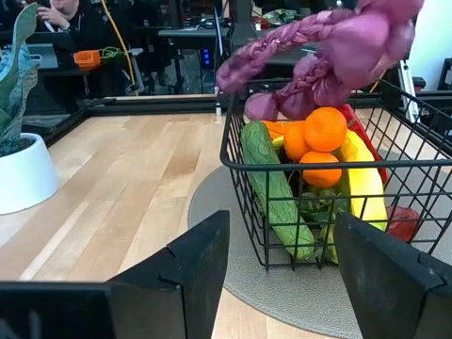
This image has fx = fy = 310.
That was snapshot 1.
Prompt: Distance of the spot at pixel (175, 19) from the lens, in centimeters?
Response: 117.2cm

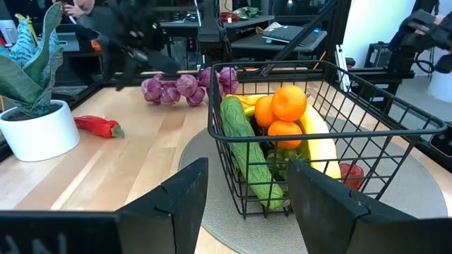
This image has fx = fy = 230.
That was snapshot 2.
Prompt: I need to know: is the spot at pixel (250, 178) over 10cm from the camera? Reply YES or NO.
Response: YES

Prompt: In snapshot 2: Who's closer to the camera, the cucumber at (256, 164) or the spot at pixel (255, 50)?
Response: the cucumber at (256, 164)

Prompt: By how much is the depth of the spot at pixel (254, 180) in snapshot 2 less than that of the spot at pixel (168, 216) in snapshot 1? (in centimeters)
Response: 12.6cm

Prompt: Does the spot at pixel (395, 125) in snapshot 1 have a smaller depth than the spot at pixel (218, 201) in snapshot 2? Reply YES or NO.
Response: NO

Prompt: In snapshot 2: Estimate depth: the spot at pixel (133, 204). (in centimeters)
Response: 6.3cm

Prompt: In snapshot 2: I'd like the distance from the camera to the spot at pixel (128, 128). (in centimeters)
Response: 47.6cm

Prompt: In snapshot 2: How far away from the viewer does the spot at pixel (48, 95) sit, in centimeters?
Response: 37.6cm

